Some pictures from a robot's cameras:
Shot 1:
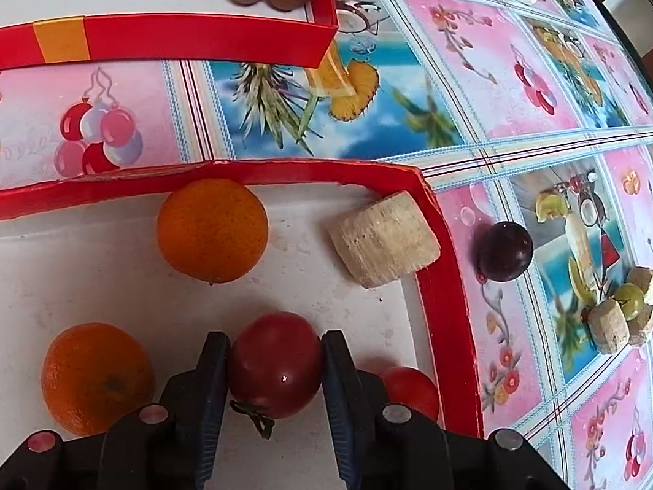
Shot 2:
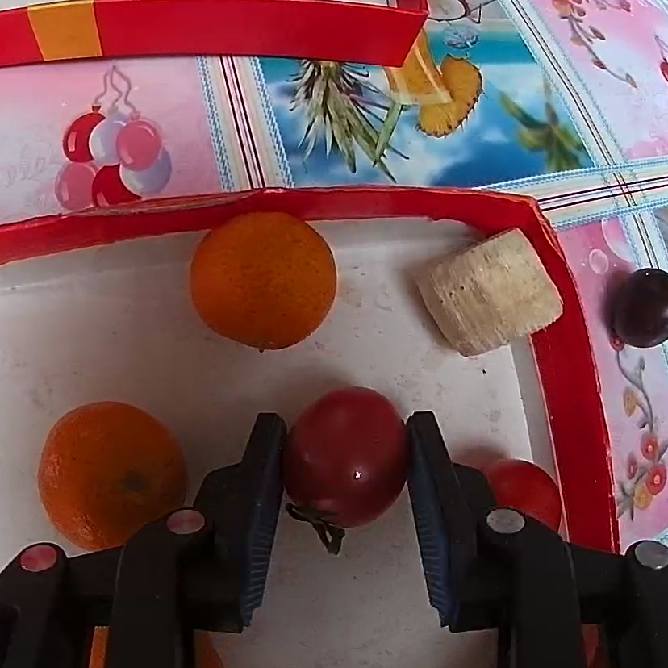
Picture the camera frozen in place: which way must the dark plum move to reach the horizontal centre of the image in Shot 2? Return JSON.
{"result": "left"}
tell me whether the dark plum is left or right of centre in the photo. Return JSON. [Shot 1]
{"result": "right"}
